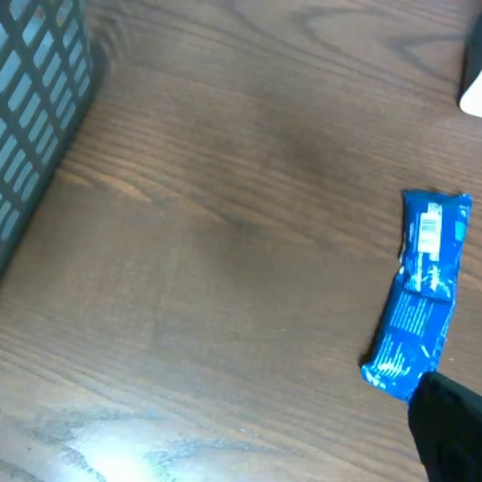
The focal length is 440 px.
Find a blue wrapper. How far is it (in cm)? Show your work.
Location: (422, 299)
Opposite edges: (394, 395), (443, 195)
Size in the image = sqrt((443 - 394)**2 + (395 - 195)**2) = 206 px
Actual size ~ 18.8 cm
Depth = focal length * actual size / size in the image = 440 * 18.8 / 206 = 40.2 cm
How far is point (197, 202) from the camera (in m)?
0.42
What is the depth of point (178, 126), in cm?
44.3
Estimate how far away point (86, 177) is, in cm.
42.8
